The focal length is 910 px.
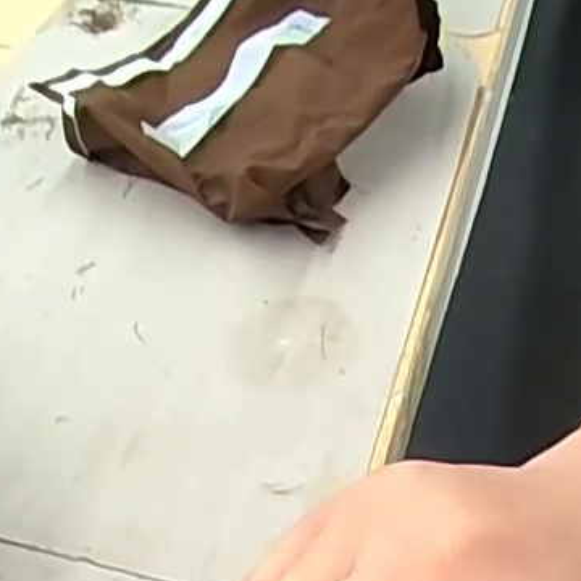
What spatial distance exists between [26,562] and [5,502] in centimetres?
3.5

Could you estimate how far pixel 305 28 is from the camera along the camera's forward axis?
683 mm

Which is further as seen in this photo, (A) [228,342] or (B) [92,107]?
(B) [92,107]

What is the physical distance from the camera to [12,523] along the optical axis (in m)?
0.401

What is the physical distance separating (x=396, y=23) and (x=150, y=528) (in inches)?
15.09

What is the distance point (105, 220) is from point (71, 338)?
0.328 ft

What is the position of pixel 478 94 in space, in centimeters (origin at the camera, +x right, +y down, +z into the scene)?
(13.5, -13.9, 66.9)

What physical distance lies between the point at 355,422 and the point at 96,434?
12.8 centimetres

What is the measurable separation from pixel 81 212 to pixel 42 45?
0.231 meters

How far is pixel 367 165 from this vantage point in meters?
0.605

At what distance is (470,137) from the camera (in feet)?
2.102

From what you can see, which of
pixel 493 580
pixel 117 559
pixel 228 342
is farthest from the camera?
pixel 228 342

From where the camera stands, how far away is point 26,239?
0.555 m

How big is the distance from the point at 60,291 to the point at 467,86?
1.093 feet

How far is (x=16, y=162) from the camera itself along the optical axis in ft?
2.034

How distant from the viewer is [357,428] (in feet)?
1.437

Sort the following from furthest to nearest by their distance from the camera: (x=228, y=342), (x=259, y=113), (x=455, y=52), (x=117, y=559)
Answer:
(x=455, y=52), (x=259, y=113), (x=228, y=342), (x=117, y=559)

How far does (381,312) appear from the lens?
0.499m

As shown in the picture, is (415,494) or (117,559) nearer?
(415,494)

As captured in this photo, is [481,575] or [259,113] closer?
[481,575]

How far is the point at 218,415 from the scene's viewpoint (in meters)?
0.448

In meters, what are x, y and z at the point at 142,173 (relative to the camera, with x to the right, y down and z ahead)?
(-0.094, -0.074, 0.590)

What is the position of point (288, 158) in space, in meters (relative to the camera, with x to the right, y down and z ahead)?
(-0.001, -0.076, 0.538)
